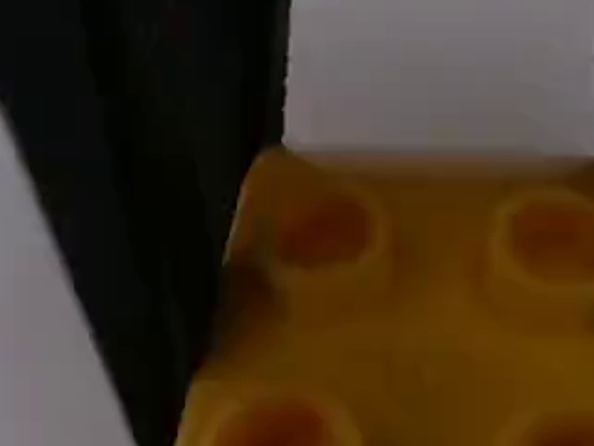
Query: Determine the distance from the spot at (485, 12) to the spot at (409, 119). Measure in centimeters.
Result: 4.5 centimeters
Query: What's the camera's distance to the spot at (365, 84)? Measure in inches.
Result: 6.5 inches
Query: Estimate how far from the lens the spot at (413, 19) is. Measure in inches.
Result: 7.1 inches
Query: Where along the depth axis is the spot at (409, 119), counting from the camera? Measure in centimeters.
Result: 15.6 centimeters
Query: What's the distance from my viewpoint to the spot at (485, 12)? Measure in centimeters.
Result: 18.0 centimeters
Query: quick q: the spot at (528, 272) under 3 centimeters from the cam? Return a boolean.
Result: false
